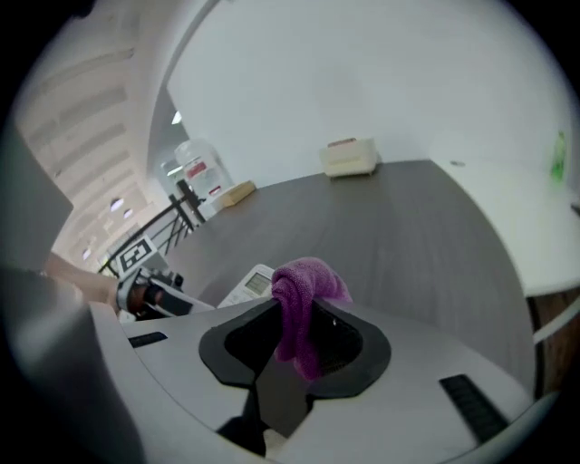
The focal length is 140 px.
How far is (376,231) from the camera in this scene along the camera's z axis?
23.8 cm

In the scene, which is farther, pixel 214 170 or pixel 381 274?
pixel 214 170

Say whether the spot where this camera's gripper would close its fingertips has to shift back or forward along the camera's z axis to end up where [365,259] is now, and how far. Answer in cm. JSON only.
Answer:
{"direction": "forward", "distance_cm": 9.5}

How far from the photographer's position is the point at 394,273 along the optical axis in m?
0.164

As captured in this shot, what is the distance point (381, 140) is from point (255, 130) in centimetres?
67.8

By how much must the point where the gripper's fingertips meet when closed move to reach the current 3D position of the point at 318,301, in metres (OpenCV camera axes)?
(0.024, 0.000, -0.012)

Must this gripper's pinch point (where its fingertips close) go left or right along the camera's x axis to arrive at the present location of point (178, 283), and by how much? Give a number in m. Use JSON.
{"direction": "left", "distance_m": 0.183}

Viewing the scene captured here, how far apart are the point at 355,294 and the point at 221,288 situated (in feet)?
0.849

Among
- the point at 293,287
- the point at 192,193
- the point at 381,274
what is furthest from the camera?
the point at 192,193

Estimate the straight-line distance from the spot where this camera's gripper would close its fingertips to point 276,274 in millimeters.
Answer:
19

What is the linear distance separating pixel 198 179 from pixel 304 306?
111.4cm

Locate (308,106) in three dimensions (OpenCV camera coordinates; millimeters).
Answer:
(60, -565, 499)

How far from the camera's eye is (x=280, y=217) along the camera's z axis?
437mm

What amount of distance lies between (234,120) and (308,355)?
1.074m

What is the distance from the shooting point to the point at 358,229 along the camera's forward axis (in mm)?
261

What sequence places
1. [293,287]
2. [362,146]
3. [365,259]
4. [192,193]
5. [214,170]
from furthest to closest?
[192,193]
[214,170]
[362,146]
[365,259]
[293,287]

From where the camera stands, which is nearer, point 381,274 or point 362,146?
point 381,274

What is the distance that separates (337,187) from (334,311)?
462mm

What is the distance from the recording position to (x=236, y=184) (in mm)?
1024

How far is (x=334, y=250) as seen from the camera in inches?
9.51

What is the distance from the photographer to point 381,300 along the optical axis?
0.473 ft

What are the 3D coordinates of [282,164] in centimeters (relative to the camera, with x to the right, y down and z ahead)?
(-7.8, -38.9, 76.4)

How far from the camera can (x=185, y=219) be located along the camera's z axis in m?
2.221

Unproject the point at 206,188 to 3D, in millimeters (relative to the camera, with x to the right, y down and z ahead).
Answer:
(-667, -313, 892)

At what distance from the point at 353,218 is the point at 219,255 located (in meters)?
0.382

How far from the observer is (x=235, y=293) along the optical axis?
237mm

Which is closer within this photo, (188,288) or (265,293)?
(265,293)
